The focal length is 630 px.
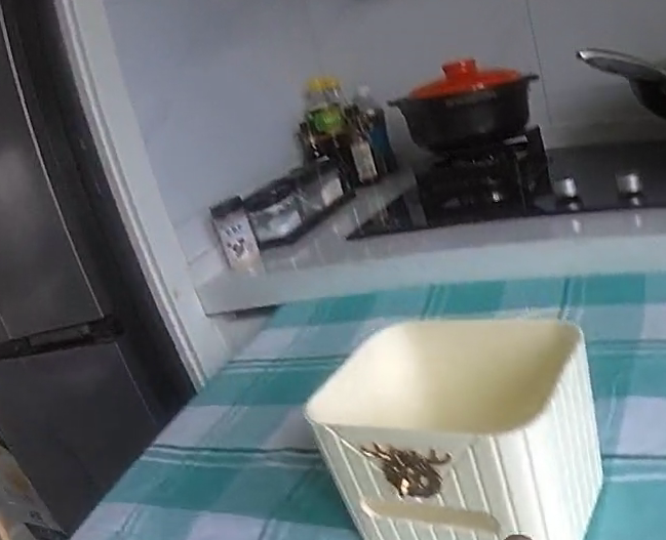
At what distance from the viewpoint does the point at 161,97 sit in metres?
1.014

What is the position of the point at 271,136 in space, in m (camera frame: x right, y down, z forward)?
(-0.133, -0.271, 1.264)

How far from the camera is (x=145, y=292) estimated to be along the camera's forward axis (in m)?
1.014

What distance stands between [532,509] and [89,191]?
87.6cm

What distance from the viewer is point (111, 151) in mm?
928

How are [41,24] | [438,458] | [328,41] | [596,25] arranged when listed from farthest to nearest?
[328,41], [596,25], [41,24], [438,458]

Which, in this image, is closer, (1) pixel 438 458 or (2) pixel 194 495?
(1) pixel 438 458

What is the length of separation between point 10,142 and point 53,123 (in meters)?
0.165

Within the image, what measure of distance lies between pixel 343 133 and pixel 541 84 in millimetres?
415

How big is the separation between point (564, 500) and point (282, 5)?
1.247 metres

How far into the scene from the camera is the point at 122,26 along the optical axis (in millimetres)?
942

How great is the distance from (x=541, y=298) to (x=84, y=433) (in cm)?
109.7

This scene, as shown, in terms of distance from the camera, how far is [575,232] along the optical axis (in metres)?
0.735

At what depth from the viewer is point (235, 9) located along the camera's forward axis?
1.184m

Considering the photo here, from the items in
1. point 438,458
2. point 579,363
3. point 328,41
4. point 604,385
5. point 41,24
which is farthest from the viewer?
point 328,41

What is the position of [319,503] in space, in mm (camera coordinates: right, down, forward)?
(-16, 193, 506)

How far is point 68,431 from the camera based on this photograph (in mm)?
1394

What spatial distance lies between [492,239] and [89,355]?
815 mm

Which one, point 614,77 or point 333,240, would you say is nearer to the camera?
point 333,240

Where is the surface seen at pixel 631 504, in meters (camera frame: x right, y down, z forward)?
(0.203, 0.159, 0.376)

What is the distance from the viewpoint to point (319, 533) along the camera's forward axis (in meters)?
0.469

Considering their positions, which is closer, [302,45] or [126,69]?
[126,69]

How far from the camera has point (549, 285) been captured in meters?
0.727
